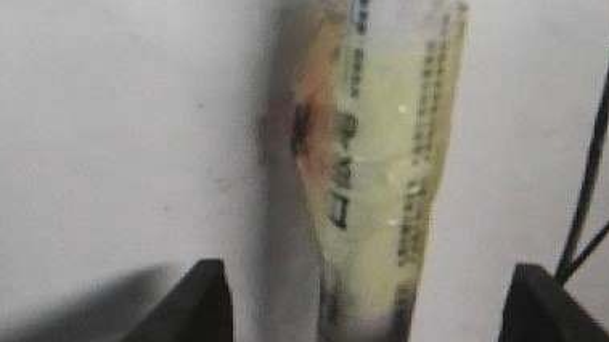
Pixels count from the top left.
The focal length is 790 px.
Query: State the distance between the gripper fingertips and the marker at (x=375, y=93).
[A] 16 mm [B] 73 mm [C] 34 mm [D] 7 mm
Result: [C] 34 mm
